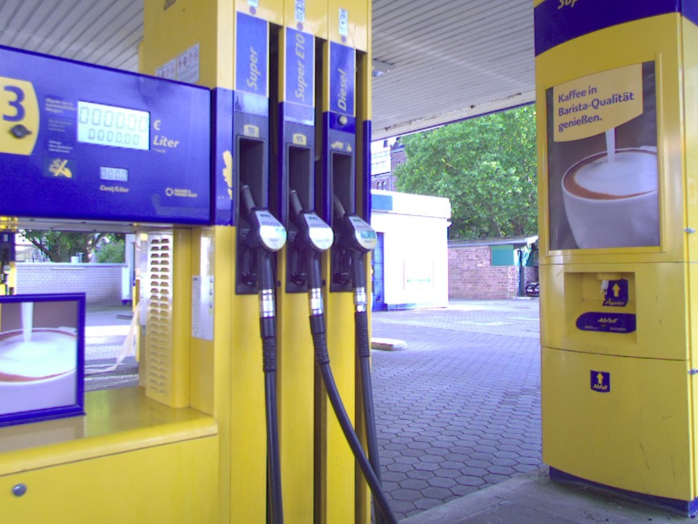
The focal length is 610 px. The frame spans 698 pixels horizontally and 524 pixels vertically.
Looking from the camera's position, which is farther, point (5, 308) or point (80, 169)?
point (5, 308)

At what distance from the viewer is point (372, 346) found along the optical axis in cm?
1158

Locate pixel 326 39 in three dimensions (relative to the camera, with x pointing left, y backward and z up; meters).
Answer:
(0.06, -1.60, 0.57)

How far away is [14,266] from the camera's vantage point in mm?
7324

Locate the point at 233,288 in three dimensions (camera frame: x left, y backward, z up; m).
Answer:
(4.00, -20.88, -0.87)

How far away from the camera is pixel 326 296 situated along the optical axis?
1062 cm

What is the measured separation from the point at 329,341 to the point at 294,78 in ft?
29.6

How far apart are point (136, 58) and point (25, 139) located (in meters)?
0.28

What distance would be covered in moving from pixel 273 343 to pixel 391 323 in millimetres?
6416

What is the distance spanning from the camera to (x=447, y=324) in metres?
17.6

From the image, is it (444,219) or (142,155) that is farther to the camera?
(444,219)

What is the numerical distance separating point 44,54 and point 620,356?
11.2 metres

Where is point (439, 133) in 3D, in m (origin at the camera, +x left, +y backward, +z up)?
(-5.79, -38.66, 7.89)

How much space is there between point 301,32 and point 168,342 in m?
7.63

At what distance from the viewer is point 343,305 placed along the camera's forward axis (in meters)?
10.9

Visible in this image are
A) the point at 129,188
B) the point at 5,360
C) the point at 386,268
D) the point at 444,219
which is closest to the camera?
the point at 129,188

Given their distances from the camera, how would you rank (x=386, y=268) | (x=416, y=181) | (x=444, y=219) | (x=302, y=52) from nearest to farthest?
(x=302, y=52) < (x=386, y=268) < (x=444, y=219) < (x=416, y=181)

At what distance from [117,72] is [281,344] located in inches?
423

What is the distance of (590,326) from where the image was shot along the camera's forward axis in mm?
17800

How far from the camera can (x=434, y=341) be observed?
41.6ft

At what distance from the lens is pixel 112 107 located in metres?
1.25

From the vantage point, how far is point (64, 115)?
116 cm

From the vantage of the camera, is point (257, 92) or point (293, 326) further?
point (293, 326)
